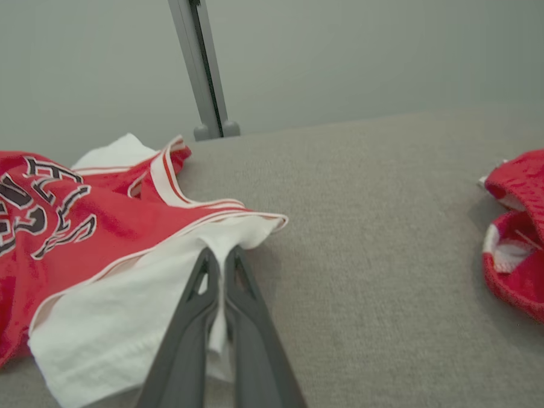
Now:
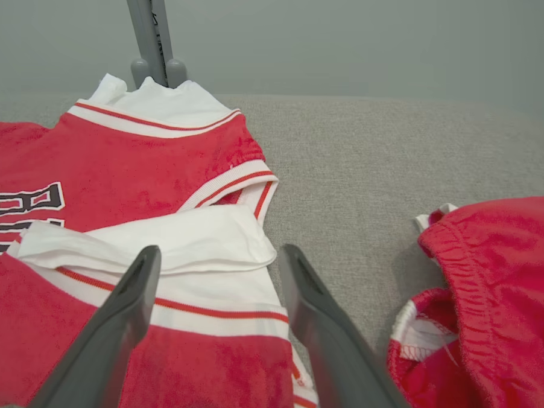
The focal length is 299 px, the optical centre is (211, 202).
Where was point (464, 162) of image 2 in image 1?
[508, 140]
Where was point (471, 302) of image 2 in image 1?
[540, 207]
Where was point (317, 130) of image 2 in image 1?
[373, 137]
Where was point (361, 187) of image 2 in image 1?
[424, 168]
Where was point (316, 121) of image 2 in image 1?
[370, 131]
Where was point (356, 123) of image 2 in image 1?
[405, 128]
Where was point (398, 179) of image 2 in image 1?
[454, 159]
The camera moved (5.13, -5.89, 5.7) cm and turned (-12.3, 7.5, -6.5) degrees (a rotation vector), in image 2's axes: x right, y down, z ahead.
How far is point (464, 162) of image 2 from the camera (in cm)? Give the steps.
In image 1: (508, 140)
Lens distortion: too large to triangulate
Depth by eye ~ 24.6 cm
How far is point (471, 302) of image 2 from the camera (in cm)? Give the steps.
In image 1: (540, 207)
Lens distortion: too large to triangulate
Depth by eye ~ 13.1 cm
